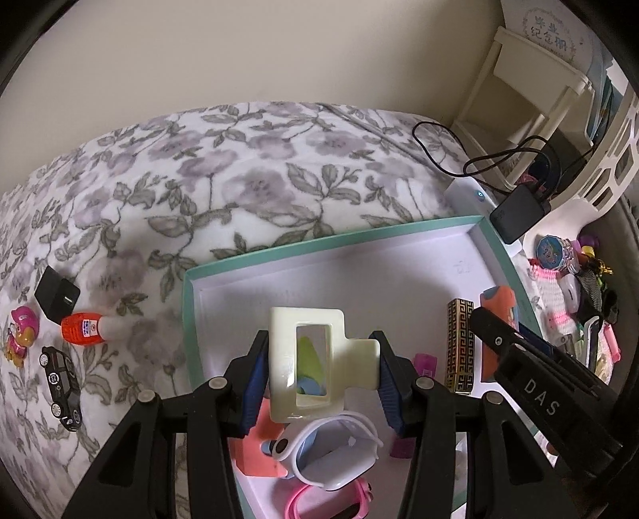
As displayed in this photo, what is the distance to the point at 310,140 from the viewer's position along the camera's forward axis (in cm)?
27.3

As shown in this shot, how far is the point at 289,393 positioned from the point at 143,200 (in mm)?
241

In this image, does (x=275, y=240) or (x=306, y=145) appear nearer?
(x=275, y=240)

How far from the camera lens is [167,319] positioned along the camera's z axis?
0.527 feet

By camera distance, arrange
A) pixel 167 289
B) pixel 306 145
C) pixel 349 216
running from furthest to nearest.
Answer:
1. pixel 306 145
2. pixel 349 216
3. pixel 167 289

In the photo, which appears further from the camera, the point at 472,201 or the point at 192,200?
the point at 472,201

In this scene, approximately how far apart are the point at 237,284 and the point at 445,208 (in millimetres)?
242

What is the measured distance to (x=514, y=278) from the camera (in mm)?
198

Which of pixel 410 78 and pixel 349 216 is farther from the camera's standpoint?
pixel 410 78

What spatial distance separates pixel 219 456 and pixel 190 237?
0.613ft

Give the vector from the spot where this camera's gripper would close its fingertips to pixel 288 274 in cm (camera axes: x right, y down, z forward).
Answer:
(-2.3, -3.4, 5.7)

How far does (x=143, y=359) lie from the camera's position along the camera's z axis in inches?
5.66

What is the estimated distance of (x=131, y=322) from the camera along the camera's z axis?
0.502ft

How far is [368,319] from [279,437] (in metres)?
0.11

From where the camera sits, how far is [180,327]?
16.0cm

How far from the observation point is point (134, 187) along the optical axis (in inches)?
8.23

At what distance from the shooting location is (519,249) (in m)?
0.22

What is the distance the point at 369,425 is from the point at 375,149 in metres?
0.30

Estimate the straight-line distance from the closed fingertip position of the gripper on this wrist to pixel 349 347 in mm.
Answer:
33

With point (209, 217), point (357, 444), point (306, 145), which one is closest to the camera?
point (357, 444)

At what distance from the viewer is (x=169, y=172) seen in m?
0.22

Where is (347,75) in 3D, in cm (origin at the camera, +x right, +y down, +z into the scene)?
(4.9, -34.2, 31.8)

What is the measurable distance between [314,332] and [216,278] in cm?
8.1

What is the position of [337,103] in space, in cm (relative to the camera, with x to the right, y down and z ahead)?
(3.5, -31.0, 36.4)

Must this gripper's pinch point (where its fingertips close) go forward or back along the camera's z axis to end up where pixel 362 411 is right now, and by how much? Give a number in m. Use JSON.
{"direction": "forward", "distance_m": 0.020}

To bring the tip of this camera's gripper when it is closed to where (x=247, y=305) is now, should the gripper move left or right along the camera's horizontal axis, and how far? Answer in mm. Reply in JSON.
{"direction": "left", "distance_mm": 52}

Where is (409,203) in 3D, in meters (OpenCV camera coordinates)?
(0.100, -0.078, 0.248)
